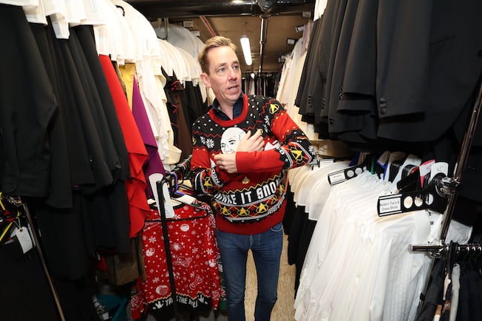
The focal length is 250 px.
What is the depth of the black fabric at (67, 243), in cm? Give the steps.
Edges: (56, 208), (75, 281)
True size ≈ 33.0 cm
Size in the image = sqrt((75 - 56)^2 + (281 - 208)^2) = 75 px
Depth = focal length * true size / size in the image = 250 * 33.0 / 75 = 110.0 cm
